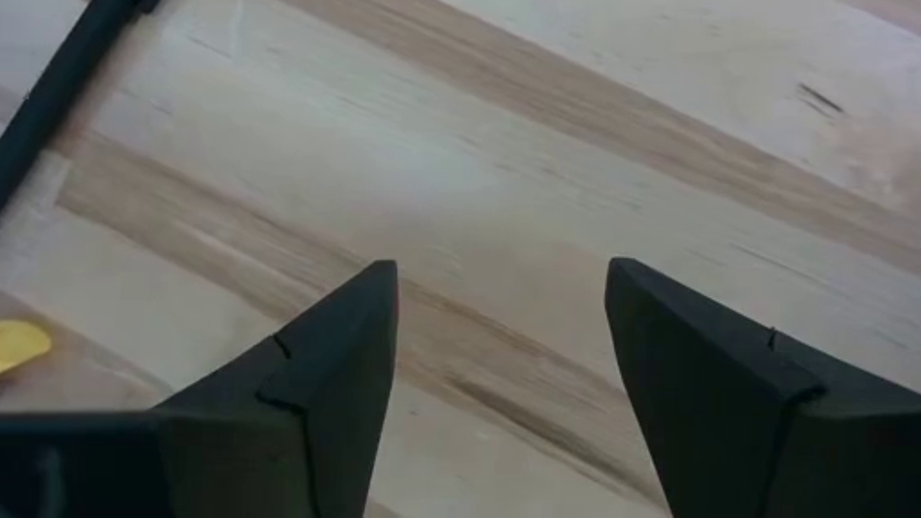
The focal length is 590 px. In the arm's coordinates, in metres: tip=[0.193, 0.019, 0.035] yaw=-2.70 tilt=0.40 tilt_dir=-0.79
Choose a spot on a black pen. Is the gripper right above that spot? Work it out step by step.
Black pen: at (65, 67)
Spot straight below the gripper: (526, 265)
Gap right in the image ~ -0.130 m
Gap up in the image ~ 0.055 m
Image right, in the arm's axes = (cos(yaw), sin(yaw)) = (cos(-2.70), sin(-2.70)) = (-0.904, -0.427)
Image up, in the arm's axes = (-sin(yaw), cos(yaw)) = (0.427, -0.904)
Move = gap right * image right + gap up * image up = -0.130 * (-0.904, -0.427) + 0.055 * (0.427, -0.904) = (0.141, 0.006) m
Target = tip + move = (0.193, 0.019) + (0.141, 0.006) = (0.334, 0.025) m
Length of the move = sqrt(0.141**2 + 0.006**2) = 0.141 m
Lined up (within 0.02 m)? 0.141 >= 0.02, so no
